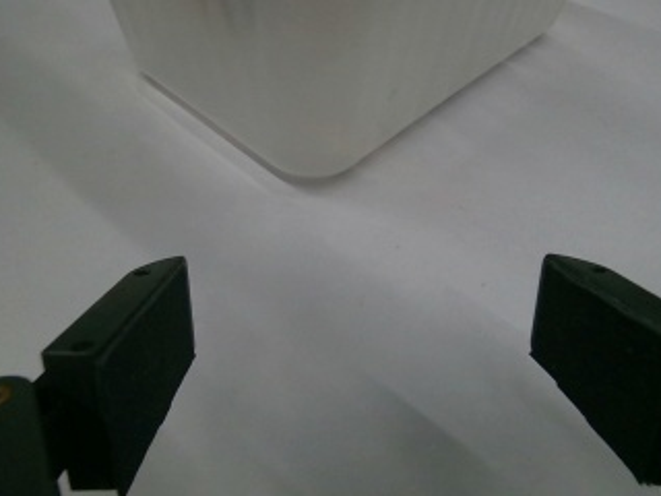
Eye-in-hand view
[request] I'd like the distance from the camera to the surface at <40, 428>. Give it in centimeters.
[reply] 5.4
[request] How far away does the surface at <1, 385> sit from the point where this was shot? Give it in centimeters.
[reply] 6.2
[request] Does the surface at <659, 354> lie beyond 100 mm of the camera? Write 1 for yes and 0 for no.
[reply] 0
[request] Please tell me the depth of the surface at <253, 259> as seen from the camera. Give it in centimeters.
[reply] 15.4
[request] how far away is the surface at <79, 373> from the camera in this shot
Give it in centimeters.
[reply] 6.2
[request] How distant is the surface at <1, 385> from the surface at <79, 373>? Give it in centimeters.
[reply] 1.2
